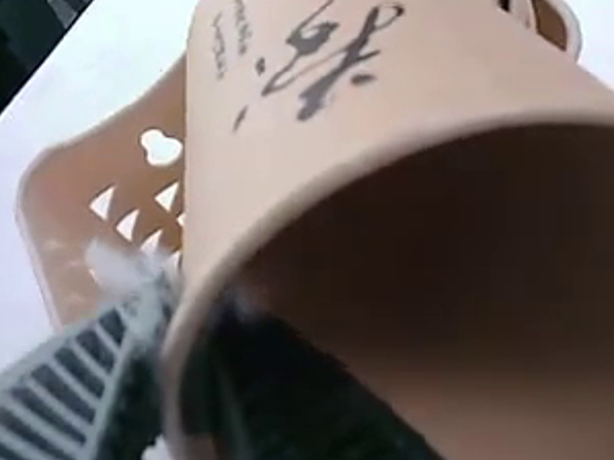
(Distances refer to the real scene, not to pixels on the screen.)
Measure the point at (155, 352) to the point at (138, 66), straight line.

Roughly 32.0 centimeters

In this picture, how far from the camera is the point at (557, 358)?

Roughly 16.1 centimeters

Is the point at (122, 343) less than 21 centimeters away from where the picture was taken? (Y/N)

Y

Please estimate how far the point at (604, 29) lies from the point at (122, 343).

Roughly 29.4 centimeters

